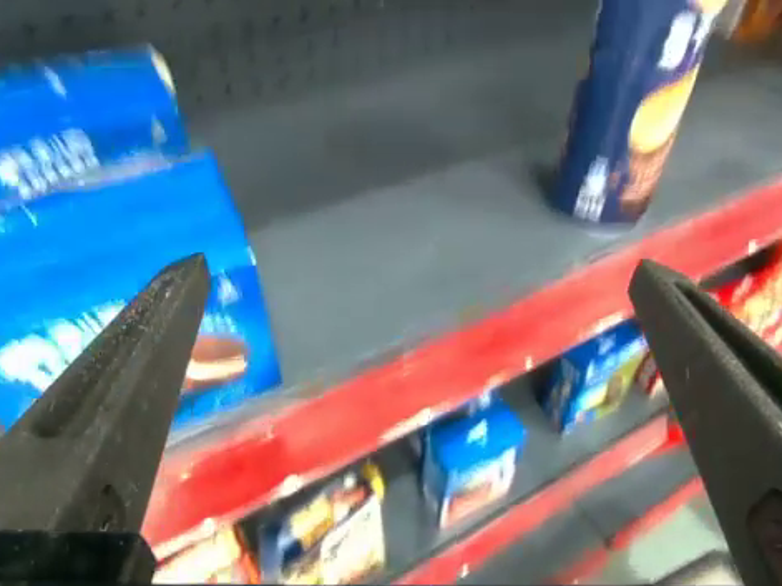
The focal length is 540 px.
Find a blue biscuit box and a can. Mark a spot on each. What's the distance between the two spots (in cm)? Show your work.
Blue biscuit box: pixel (42, 264), depth ≈ 19.7 cm
Can: pixel (651, 32), depth ≈ 24.8 cm
Gap in the image plane ≈ 27.3 cm
Depth gap = 24.8 − 19.7 = 5.1 cm
Total distance = √(gap in the image plane² + depth gap²) = √(27.3² + 5.1²) = 27.8 cm
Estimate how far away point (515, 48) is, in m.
0.512
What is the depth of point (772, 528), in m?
0.080
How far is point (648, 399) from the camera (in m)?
0.741
